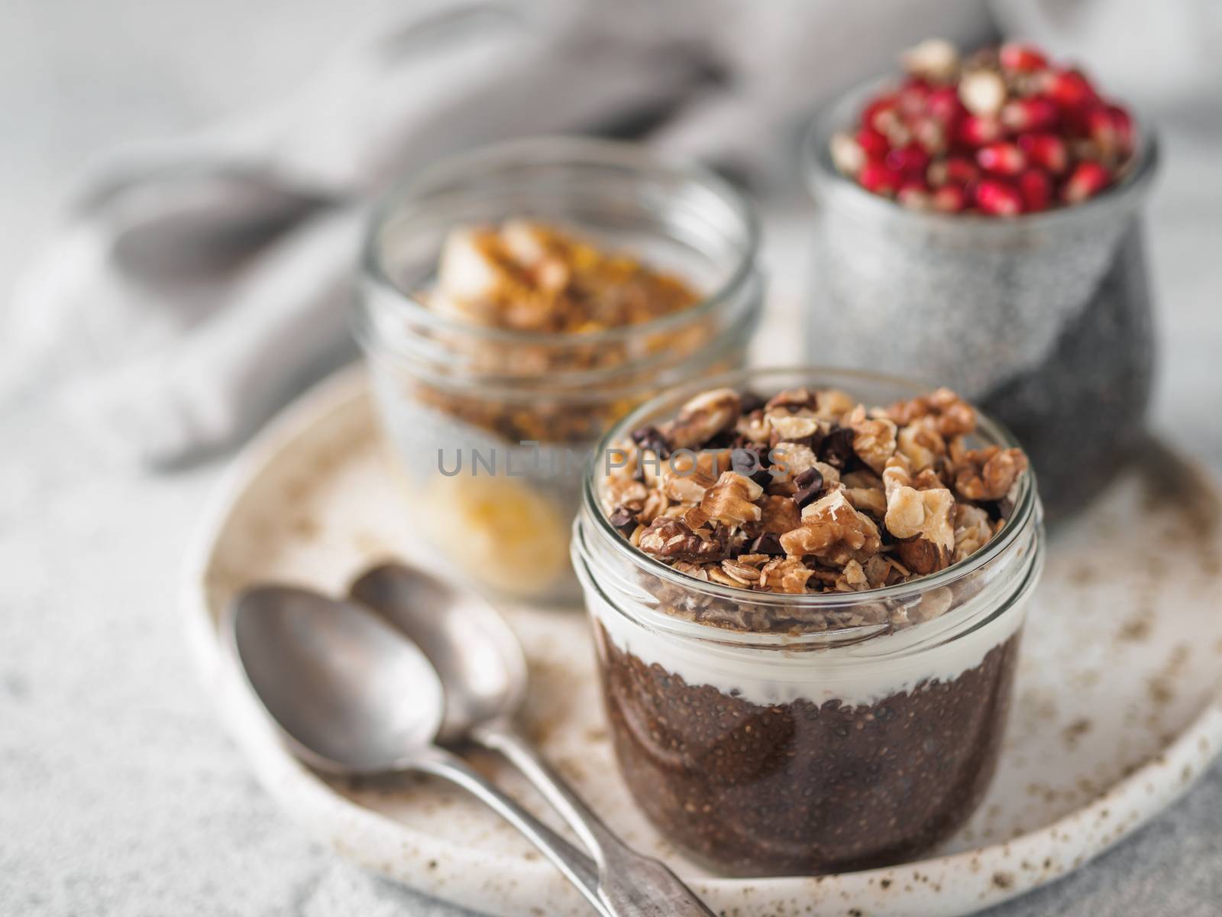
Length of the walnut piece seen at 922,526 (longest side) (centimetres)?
2.0 centimetres
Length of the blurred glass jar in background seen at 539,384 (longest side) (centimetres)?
10.5 centimetres
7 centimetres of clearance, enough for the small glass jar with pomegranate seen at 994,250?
no
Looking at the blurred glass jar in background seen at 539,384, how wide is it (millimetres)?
74 millimetres
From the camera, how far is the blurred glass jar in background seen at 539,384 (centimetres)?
45.0 centimetres
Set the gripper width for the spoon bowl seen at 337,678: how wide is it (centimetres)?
3.3 centimetres
